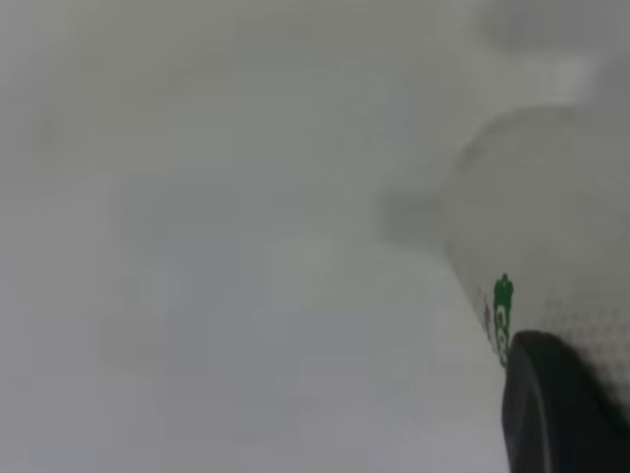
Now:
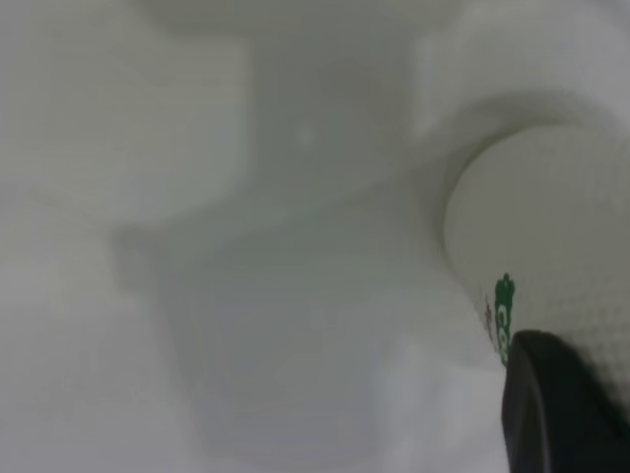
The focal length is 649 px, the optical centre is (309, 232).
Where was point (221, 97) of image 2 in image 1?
[307, 100]
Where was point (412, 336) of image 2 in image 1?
[455, 301]
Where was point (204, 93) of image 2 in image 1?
[296, 97]
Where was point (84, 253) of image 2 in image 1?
[218, 210]
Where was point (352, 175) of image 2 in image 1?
[404, 162]
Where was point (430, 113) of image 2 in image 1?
[468, 113]
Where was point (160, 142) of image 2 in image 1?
[267, 133]
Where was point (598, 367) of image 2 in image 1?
on the gripper
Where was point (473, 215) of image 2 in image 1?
[467, 195]
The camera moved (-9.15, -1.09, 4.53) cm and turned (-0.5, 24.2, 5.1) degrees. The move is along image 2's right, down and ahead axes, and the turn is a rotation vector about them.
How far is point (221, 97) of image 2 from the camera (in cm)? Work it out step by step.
In image 1: (307, 100)
Lens distortion: small
Corrected for the turn = (307, 100) rotated by (0.5, -24.2, -5.1) degrees = (1, 94)
Parallax in x = 1 - 221 = -220 px
Pixels from centre = 1 - 309 = -308 px
Depth = (focal length * move right - pixels from centre * move ahead) / parallax = (649 * (-9.15) - (-308) * 4.53) / (-220) = (-5938.35 - (-1395.24)) / (-220) = -4543.11 / (-220) = 20.7 cm
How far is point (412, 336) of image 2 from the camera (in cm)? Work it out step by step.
In image 1: (455, 301)
Lens distortion: small
Corrected for the turn = (455, 301) rotated by (0.5, -24.2, -5.1) degrees = (182, 294)
Parallax in x = 182 - 412 = -230 px
Pixels from centre = 182 - 309 = -127 px
Depth = (focal length * move right - pixels from centre * move ahead) / parallax = (649 * (-9.15) - (-127) * 4.53) / (-230) = (-5938.35 - (-575.31)) / (-230) = -5363.04 / (-230) = 23.3 cm
